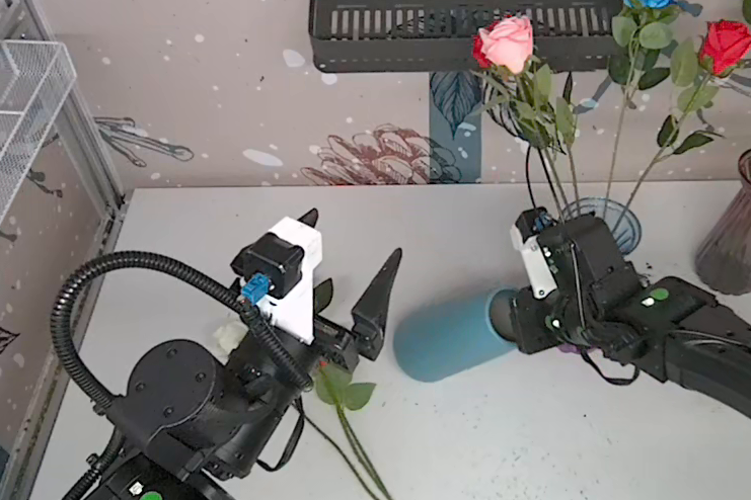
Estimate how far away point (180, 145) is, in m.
1.23
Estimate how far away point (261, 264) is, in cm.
46.9
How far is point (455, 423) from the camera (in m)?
0.97
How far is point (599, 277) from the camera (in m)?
0.66
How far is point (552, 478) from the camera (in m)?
0.92
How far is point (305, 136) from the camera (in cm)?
122.9
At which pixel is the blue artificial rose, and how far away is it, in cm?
(640, 64), 87.1 cm
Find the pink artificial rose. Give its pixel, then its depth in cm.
(524, 99), 84.5 cm
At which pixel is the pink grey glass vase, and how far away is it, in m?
(736, 253), 1.071 m
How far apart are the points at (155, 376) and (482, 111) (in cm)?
83.4
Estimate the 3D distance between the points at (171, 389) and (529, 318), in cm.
42.0
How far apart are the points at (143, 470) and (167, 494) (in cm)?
2.7
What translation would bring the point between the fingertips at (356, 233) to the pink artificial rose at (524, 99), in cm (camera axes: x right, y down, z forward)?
17.0, -16.1, 24.3
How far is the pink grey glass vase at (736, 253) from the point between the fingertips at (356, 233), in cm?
69.2
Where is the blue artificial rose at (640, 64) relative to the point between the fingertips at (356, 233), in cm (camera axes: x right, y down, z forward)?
31.0, -20.8, 26.9
